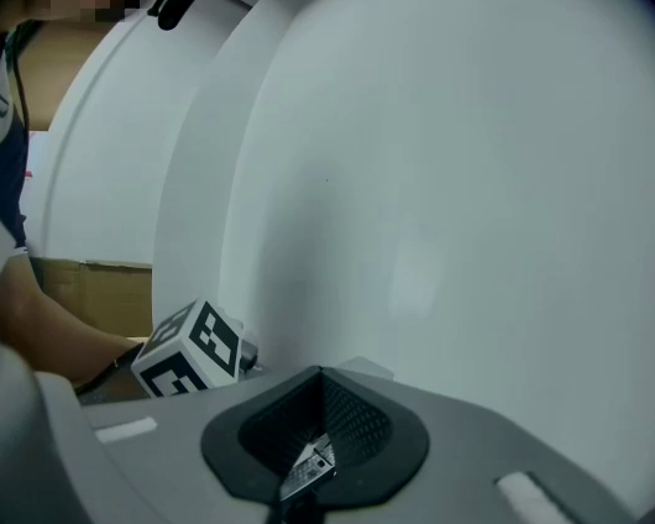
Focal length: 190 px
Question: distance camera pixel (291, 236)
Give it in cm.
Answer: Looks like 31.0 cm.

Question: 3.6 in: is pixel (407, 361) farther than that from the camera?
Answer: Yes.

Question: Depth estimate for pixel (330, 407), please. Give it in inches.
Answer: It's about 3.1 in away.

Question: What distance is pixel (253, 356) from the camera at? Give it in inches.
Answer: Pixel (253, 356) sits about 6.5 in away.

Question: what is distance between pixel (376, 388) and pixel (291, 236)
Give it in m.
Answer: Best guess: 0.273 m.

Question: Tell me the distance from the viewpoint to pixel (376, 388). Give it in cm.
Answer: It's roughly 6.8 cm from the lens.

